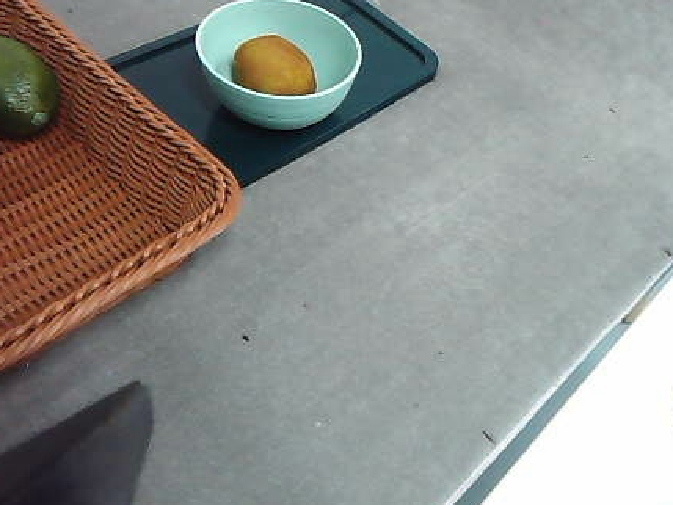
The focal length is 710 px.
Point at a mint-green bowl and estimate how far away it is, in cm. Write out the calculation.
Pixel: (320, 33)
Endpoints: (197, 35), (350, 87)
Apparent span = sqrt((350 - 197)^2 + (87 - 35)^2) = 162 px
Actual span ≈ 12.0 cm
Depth = focal length * actual span / apparent span = 710 * 12.0 / 162 = 52.6 cm
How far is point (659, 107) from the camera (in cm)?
66.1
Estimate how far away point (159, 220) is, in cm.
46.5
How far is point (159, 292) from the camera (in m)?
0.44
